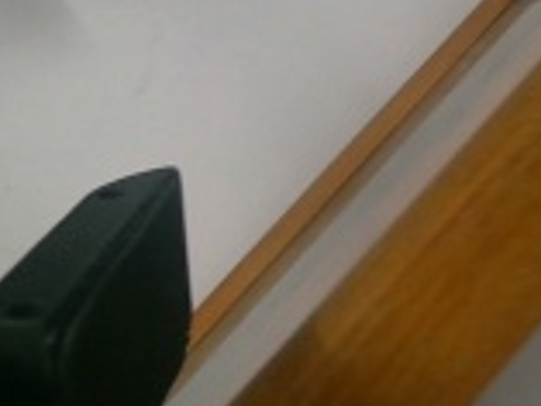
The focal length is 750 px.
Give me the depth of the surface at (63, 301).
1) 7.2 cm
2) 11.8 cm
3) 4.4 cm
1
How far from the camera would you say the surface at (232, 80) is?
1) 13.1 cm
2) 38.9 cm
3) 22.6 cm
3
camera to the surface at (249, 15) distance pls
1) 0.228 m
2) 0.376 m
1
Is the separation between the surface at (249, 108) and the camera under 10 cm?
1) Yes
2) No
2
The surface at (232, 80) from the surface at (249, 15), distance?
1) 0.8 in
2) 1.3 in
1
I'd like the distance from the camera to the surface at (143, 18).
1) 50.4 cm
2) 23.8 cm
2
